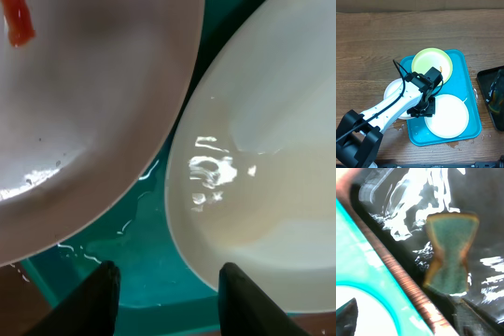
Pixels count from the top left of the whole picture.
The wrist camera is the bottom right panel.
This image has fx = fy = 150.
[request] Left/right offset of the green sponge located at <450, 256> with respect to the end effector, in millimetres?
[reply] right by 56 millimeters
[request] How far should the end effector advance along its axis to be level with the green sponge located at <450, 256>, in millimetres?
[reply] 105 millimeters
